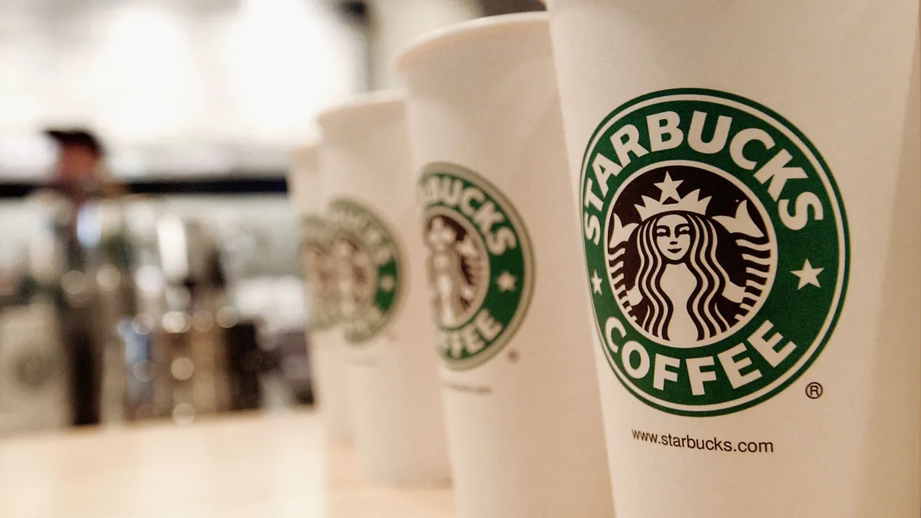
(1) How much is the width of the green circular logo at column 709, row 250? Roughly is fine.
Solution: Approximately 63 millimetres
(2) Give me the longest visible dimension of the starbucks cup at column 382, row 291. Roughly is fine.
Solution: Approximately 121 millimetres
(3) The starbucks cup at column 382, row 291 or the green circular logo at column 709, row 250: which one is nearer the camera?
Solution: The green circular logo
